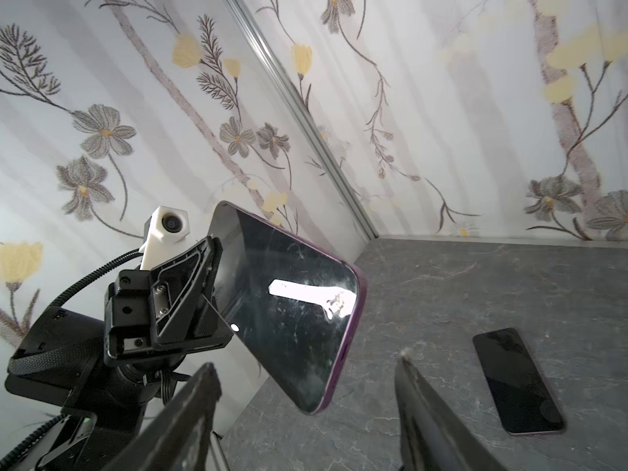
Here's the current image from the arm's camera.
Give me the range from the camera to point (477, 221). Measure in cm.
68.0

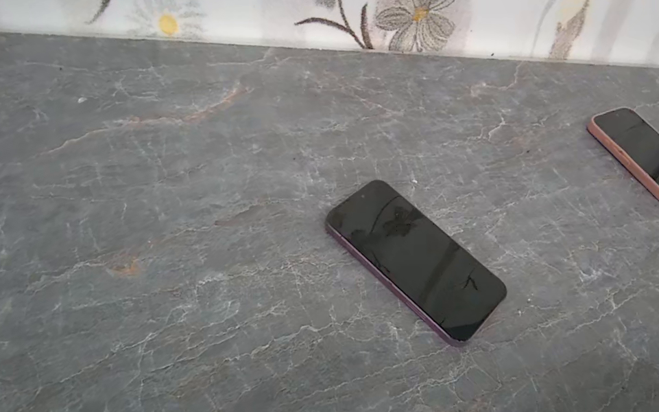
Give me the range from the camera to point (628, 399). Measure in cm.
29.9

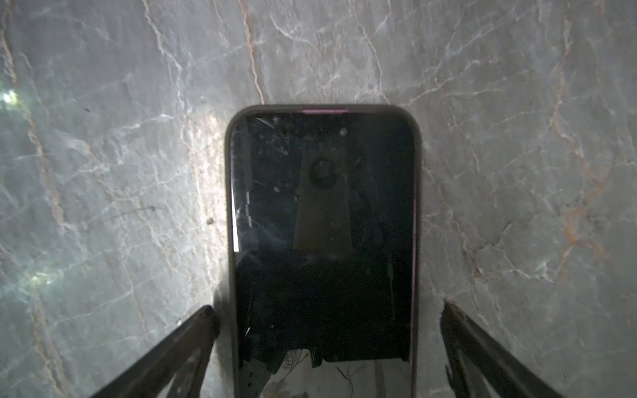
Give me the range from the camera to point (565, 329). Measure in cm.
10.8

